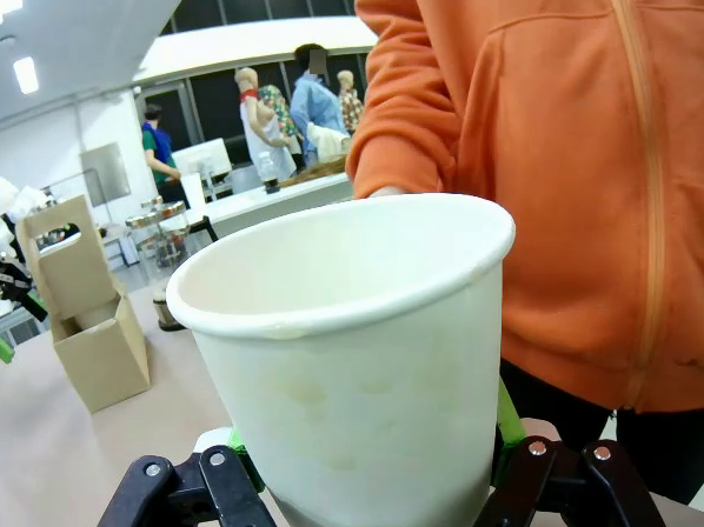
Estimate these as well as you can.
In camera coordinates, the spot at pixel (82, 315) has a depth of 0.47 meters.
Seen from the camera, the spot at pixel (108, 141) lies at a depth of 5.36 meters.
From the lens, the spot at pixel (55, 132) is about 4.87 meters away.
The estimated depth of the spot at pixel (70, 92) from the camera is 4.62 meters.
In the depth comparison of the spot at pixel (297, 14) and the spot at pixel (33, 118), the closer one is the spot at pixel (33, 118).
